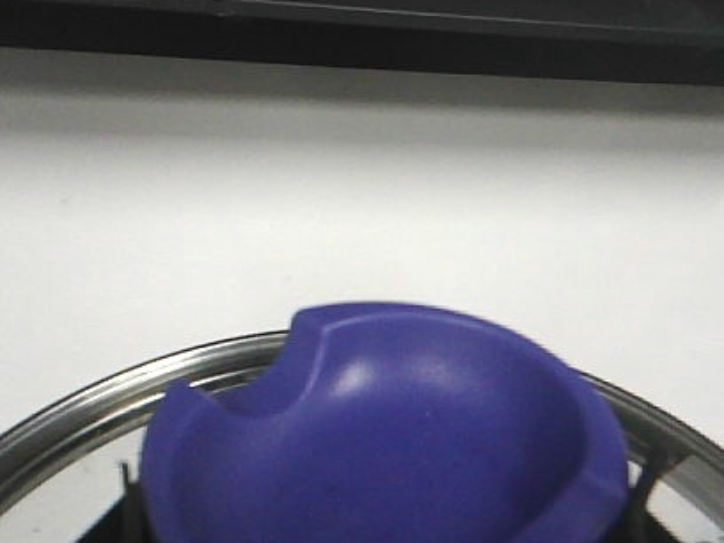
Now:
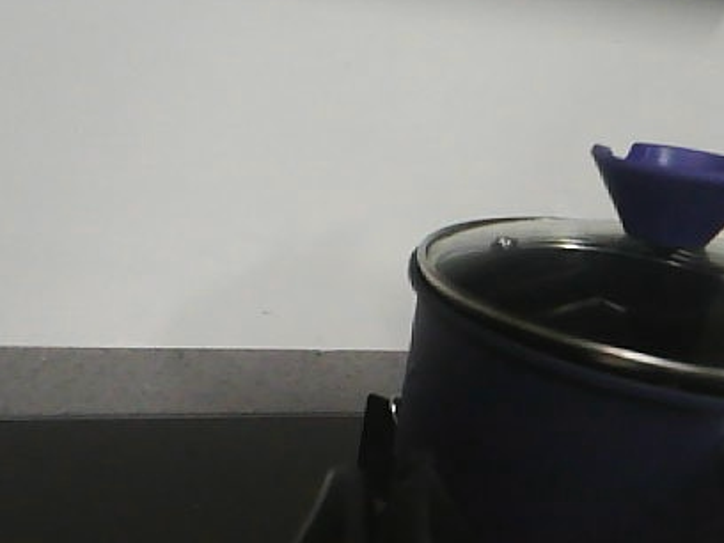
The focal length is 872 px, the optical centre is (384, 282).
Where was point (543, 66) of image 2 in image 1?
[528, 255]
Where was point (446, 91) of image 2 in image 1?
[413, 296]
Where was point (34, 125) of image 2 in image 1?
out of view
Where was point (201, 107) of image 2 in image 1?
[115, 350]
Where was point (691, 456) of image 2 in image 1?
out of view
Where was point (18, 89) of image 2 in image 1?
out of view
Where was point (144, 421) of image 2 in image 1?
out of view
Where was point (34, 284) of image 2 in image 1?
out of view
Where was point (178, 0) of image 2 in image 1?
[76, 239]
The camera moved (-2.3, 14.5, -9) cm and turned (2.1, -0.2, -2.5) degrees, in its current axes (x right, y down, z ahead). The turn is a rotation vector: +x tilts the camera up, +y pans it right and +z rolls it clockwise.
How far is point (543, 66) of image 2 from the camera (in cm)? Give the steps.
Match in image 1: (528, 255)
Lens distortion: small
With the camera's turn undone = (528, 255) rotated by (-2.1, 0.2, 2.5) degrees = (531, 293)
Parallax in y = 293 - 66 = 227 px
Pixels from centre = 293 - 282 = 11 px
Depth = (focal length × move down - pixels from centre × move ahead) / parallax = (872 × 14.5 - 11 × (-9)) / 227 = (12644 - (-99)) / 227 = 12743 / 227 = 56.1 cm
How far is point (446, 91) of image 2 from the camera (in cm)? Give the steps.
Match in image 1: (413, 296)
Lens distortion: small
With the camera's turn undone = (413, 296) rotated by (-2.1, 0.2, 2.5) degrees = (415, 329)
Parallax in y = 329 - 91 = 238 px
Pixels from centre = 329 - 282 = 47 px
Depth = (focal length × move down - pixels from centre × move ahead) / parallax = (872 × 14.5 - 47 × (-9)) / 238 = (12644 - (-423)) / 238 = 13067 / 238 = 54.9 cm
